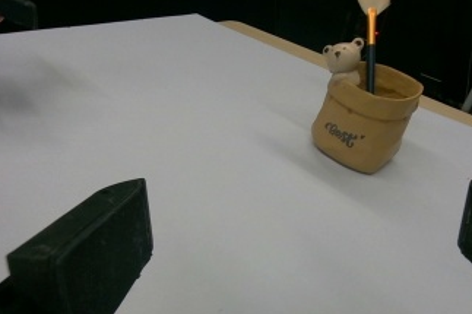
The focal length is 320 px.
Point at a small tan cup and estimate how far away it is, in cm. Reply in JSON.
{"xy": [363, 119], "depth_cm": 25.9}
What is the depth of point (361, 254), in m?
0.221
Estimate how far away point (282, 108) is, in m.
0.376
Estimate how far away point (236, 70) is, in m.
0.448
